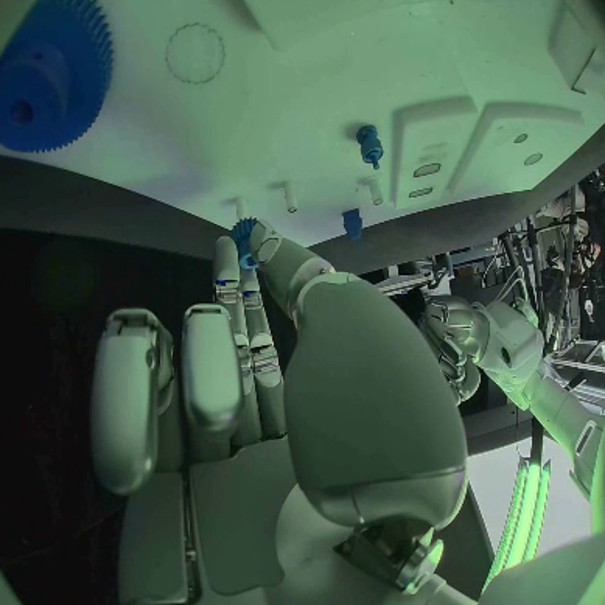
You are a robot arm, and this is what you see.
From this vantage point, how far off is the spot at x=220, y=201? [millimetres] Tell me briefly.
Along the camera's viewing axis, the spot at x=220, y=201 is 152 millimetres out.
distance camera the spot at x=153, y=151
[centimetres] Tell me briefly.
The distance from the camera to the spot at x=153, y=151 is 9 centimetres.
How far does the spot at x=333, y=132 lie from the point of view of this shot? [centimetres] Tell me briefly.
The range from the camera to the spot at x=333, y=132 is 11 centimetres.
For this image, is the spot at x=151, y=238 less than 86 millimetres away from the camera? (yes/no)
no
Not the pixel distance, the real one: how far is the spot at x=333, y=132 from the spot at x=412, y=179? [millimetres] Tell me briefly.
The spot at x=412, y=179 lies at a distance from the spot at x=333, y=132 of about 89 millimetres.
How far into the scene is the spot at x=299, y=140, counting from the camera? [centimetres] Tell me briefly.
The spot at x=299, y=140 is at a depth of 11 centimetres.
